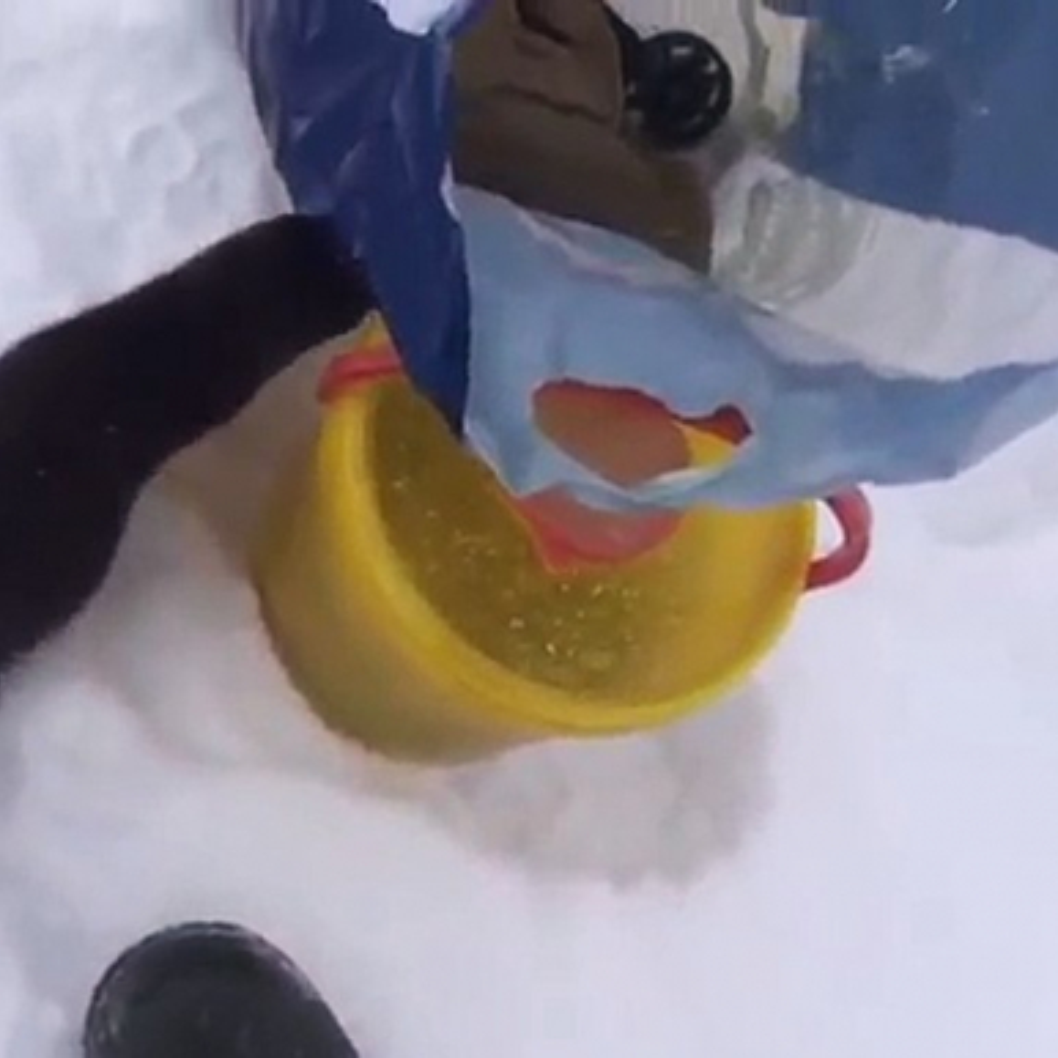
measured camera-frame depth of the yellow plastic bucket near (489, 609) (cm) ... 205.7
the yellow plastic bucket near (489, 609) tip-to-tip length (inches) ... 10.6
